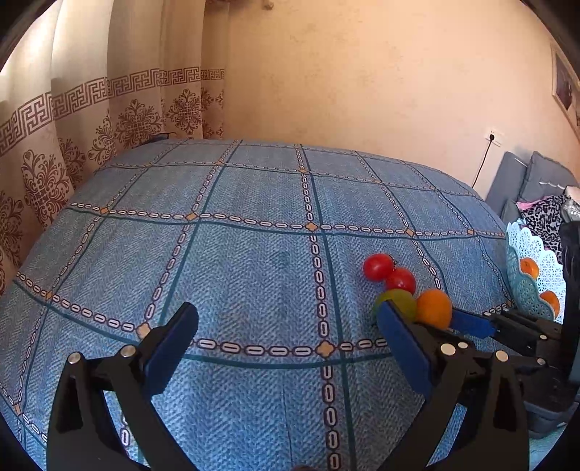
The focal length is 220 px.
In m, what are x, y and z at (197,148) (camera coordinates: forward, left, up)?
(0.371, 0.170, 0.173)

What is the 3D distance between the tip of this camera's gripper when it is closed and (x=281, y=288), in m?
0.044

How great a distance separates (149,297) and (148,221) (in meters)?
0.100

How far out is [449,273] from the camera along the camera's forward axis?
0.199 m

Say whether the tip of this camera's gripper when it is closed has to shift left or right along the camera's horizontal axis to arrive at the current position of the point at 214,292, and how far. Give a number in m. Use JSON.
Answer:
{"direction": "left", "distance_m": 0.056}

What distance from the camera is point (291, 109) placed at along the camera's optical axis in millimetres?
901

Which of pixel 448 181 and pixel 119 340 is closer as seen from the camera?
pixel 119 340

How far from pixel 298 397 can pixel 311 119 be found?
1.053 meters

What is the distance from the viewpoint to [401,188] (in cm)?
33.6

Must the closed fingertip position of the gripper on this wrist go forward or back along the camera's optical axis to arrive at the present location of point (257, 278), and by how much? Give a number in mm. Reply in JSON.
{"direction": "forward", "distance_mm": 49}

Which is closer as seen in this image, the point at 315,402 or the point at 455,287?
the point at 315,402

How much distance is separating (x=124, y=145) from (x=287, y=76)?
2.434 feet

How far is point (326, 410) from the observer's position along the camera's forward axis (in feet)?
0.347

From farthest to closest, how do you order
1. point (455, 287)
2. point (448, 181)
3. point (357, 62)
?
point (357, 62)
point (448, 181)
point (455, 287)

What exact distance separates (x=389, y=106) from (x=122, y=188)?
3.589ft

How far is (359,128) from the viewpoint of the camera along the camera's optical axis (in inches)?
36.88

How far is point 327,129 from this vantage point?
0.955 metres

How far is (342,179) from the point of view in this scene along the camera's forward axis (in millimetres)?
330

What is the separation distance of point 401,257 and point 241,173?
0.231 meters

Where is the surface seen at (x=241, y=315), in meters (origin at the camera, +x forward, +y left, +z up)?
(0.152, 0.033, -0.054)

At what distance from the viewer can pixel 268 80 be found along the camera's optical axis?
2.649ft

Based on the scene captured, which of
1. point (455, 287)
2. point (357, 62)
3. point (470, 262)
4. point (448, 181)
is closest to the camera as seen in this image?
point (455, 287)

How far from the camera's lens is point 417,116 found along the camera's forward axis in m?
0.852

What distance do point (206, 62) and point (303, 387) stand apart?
1.066 metres

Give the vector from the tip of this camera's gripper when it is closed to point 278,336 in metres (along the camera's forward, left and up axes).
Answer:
(0.013, 0.006, -0.032)

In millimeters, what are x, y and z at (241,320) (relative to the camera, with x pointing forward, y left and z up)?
(150, 32, -57)
